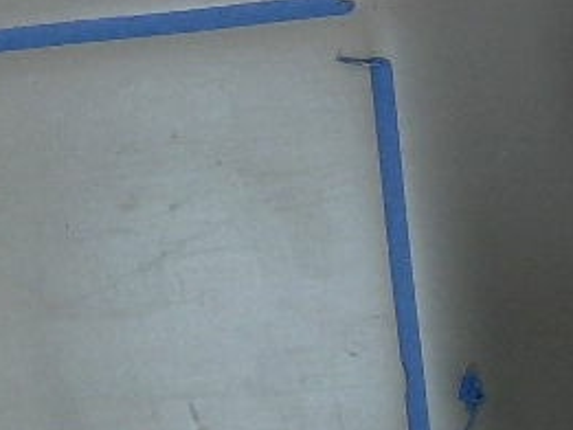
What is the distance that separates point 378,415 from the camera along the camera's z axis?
48.3 centimetres

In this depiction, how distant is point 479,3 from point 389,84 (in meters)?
0.054

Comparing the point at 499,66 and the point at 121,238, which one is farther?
the point at 121,238

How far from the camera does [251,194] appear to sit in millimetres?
474

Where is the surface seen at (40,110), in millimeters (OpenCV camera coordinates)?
(-110, -48, 481)

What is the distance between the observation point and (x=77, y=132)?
1.576 ft

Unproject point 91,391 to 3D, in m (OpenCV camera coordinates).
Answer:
(-0.090, 0.083, 0.501)

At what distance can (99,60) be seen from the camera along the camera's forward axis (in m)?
0.473

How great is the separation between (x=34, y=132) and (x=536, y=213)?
23.2 centimetres

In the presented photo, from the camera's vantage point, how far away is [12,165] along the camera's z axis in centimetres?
48.8

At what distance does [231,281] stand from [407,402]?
0.327 ft

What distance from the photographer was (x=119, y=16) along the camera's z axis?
0.467 meters

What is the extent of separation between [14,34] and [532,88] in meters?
0.234

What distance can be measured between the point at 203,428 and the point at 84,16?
0.651ft

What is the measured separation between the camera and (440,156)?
1.501ft

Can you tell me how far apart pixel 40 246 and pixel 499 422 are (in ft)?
0.749

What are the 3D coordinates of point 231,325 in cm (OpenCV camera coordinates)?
(-2.5, 5.1, 48.6)

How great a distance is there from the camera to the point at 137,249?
0.486 meters

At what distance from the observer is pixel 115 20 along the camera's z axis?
1.535ft

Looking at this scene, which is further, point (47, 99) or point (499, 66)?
point (47, 99)
